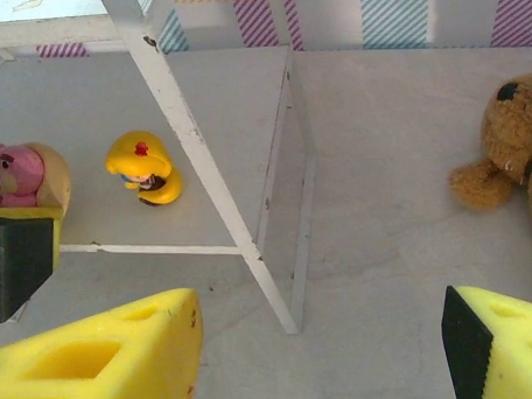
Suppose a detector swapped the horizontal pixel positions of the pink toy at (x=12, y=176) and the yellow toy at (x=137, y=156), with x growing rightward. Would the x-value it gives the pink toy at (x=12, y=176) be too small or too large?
too large
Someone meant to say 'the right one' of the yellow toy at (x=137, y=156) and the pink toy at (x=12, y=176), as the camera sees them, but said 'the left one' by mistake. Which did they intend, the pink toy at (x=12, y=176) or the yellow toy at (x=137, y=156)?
the yellow toy
